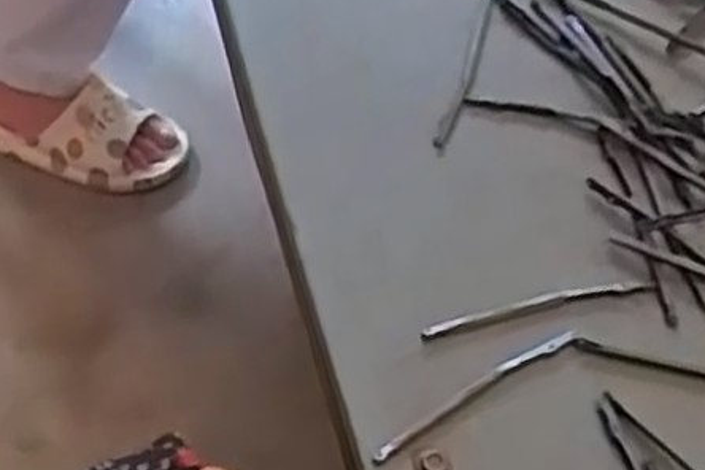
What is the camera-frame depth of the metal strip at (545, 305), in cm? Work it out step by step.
Edges: (420, 334), (647, 283)
Actual size parallel to the image plane: about 9.2 cm
Size in the image = sqrt((647 - 420)^2 + (334 - 283)^2) = 233 px
Focal length: about 1050 px
Depth = focal length * actual size / size in the image = 1050 * 9.2 / 233 = 41.5 cm
